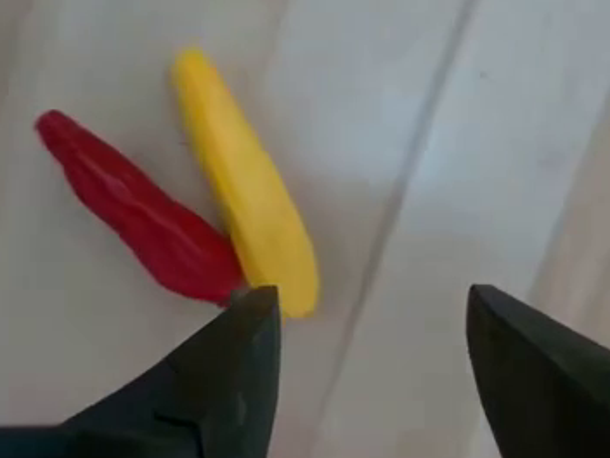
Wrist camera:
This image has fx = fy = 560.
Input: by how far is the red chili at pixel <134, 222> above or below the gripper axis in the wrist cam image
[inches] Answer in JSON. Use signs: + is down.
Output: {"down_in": -0.5}
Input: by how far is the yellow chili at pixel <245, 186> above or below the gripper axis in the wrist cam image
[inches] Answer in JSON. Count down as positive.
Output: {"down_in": -0.7}
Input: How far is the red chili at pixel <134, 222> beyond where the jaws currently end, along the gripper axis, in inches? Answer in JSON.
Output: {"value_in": 0.8}
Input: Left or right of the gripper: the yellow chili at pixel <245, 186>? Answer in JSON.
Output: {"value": "left"}
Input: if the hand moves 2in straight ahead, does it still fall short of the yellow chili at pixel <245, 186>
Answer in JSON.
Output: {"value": false}
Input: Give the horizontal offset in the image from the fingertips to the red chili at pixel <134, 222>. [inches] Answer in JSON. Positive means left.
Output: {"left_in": 2.1}
